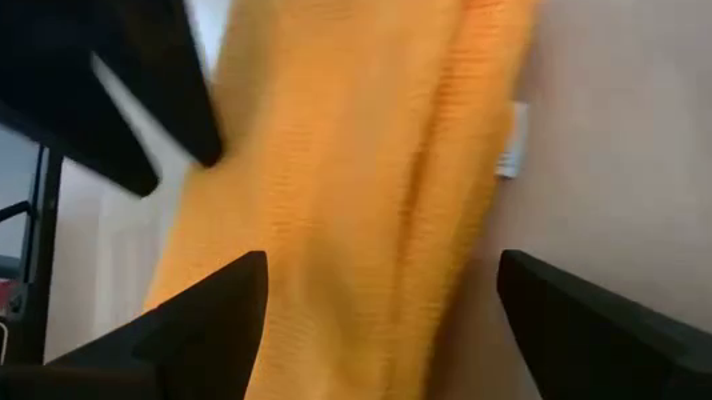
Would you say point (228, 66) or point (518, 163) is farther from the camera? Point (228, 66), by depth.
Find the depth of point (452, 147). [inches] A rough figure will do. Point (452, 147) sits about 4in away.
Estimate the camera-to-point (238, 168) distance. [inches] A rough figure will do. 5in.
